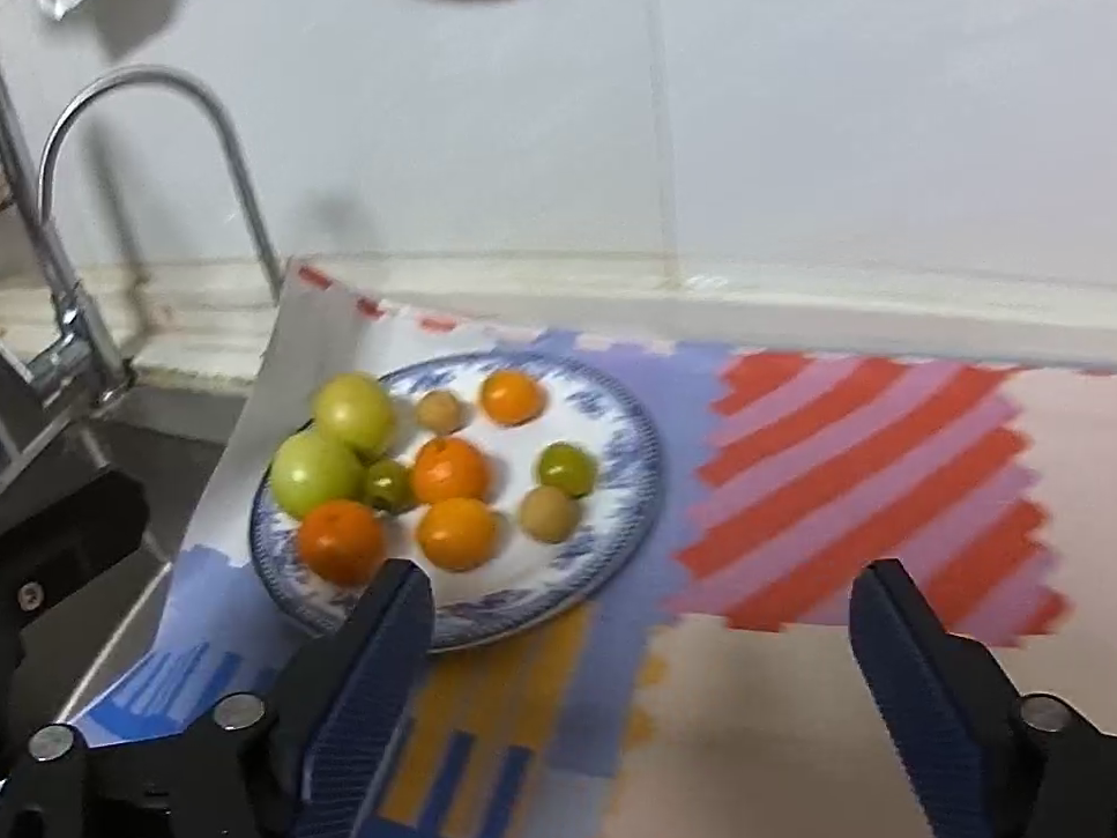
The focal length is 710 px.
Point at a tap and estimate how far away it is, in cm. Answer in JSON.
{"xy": [82, 363], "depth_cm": 46.5}
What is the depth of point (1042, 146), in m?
0.328
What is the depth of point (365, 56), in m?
0.385
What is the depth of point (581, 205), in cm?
41.8
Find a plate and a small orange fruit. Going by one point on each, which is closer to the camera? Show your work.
Plate: pixel (530, 581), depth: about 29.9 cm
Small orange fruit: pixel (447, 467), depth: about 33.0 cm
Depths: 29.9 < 33.0
Closer to the camera: plate
